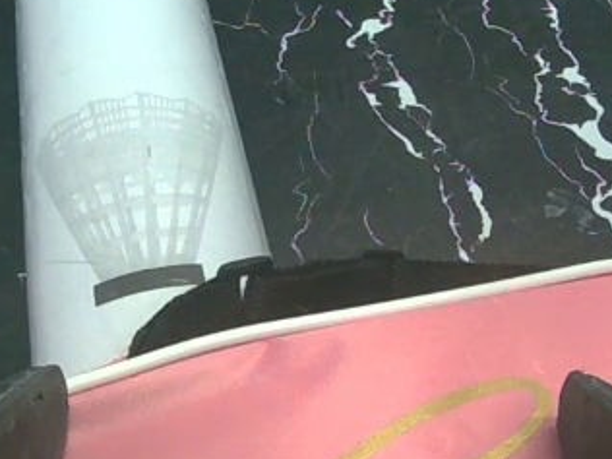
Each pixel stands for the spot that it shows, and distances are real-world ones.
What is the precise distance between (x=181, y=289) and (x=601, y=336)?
0.094m

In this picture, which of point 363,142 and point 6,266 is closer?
point 6,266

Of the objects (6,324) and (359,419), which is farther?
(6,324)

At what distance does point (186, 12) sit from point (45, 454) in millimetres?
166

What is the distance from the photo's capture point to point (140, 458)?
0.147m

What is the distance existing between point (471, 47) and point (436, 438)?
0.218 metres

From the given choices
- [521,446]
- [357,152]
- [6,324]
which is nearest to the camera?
[521,446]

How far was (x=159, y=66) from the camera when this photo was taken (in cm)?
24.3

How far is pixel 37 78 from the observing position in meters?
0.248

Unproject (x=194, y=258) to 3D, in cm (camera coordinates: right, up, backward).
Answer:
(-2.7, -0.7, -20.5)

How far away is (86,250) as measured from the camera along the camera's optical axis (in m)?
0.209

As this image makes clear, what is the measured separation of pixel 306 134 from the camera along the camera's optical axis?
0.309 m

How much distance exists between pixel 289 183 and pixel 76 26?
0.087 m

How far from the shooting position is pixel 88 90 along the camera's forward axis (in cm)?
23.7

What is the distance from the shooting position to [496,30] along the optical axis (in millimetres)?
341

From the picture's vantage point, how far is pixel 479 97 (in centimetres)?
31.8

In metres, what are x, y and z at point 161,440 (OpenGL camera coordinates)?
(-0.026, -0.038, -0.149)

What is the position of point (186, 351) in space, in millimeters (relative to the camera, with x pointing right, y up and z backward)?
(-23, -23, -160)

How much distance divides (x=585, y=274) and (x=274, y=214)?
0.132m

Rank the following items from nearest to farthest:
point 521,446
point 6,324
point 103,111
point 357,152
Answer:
point 521,446 → point 103,111 → point 6,324 → point 357,152

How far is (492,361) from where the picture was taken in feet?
0.532

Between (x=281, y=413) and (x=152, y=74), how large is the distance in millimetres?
123
